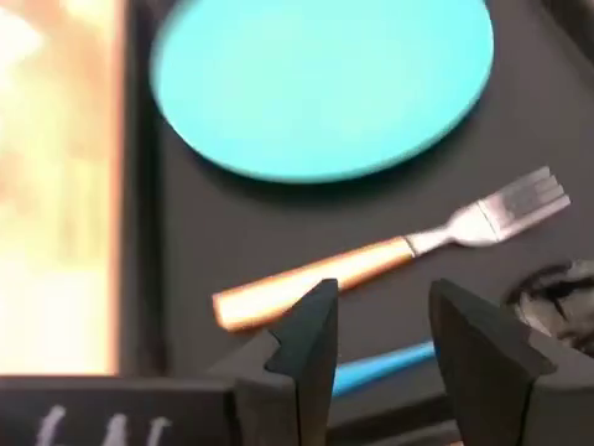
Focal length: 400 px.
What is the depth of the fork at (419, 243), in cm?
22.8
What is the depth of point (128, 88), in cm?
29.3
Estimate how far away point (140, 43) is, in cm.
32.5
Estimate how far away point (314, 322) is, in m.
0.08
